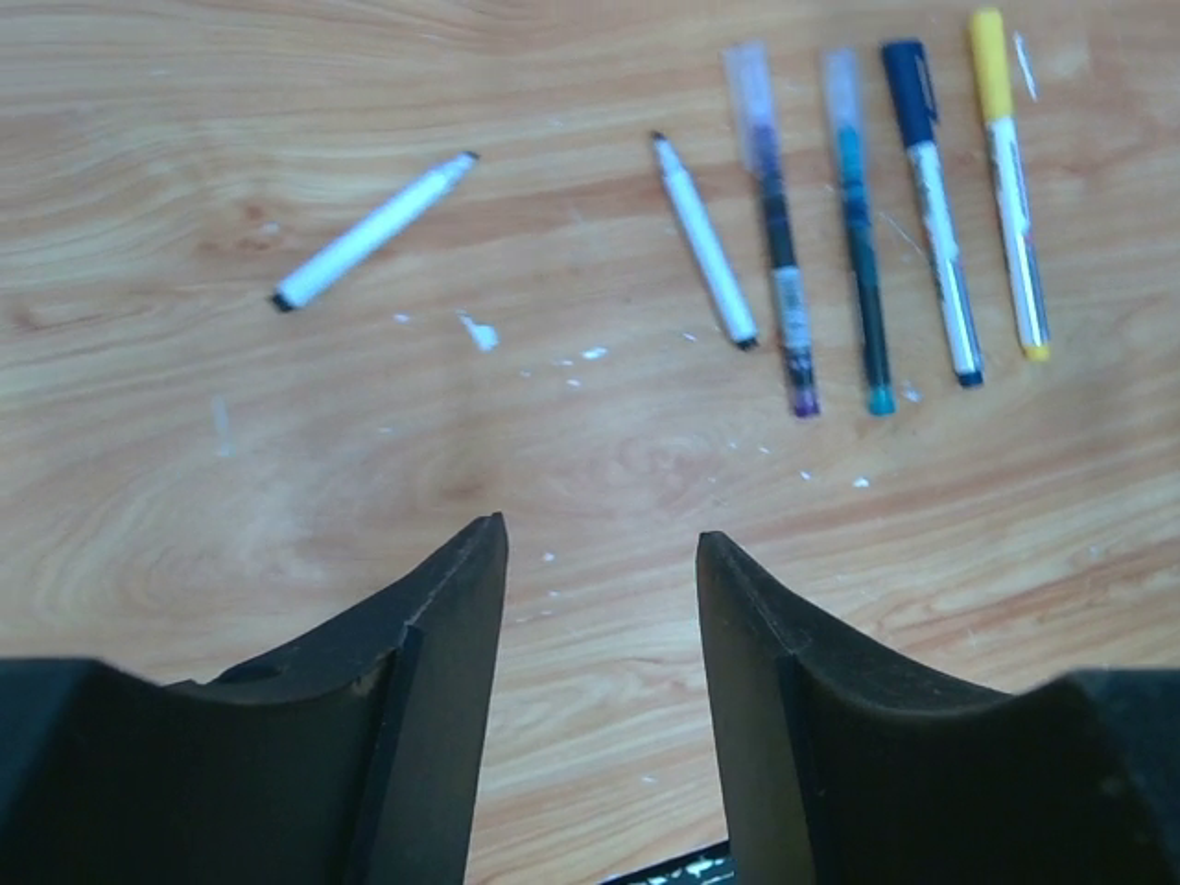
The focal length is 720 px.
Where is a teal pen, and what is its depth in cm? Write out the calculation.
Pixel: (841, 72)
Edges: (838, 51), (879, 415)
Size in pixels = sqrt((879 - 838)**2 + (415 - 51)**2) = 366 px
Real size ~ 14.3 cm
Depth = focal length * real size / size in pixels = 720 * 14.3 / 366 = 28.1 cm
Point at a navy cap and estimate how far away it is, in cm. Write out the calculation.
Pixel: (904, 56)
Edges: (900, 42), (925, 140)
Size in pixels = sqrt((925 - 900)**2 + (140 - 42)**2) = 101 px
Real size ~ 3.8 cm
Depth = focal length * real size / size in pixels = 720 * 3.8 / 101 = 27.1 cm
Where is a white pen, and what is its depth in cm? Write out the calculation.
Pixel: (399, 211)
Edges: (277, 305), (473, 154)
Size in pixels = sqrt((473 - 277)**2 + (305 - 154)**2) = 247 px
Real size ~ 8.3 cm
Depth = focal length * real size / size in pixels = 720 * 8.3 / 247 = 24.2 cm
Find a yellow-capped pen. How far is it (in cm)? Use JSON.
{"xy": [989, 45], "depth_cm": 28.3}
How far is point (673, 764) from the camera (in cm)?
29.3
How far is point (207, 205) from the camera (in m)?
0.235
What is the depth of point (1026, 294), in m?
0.299
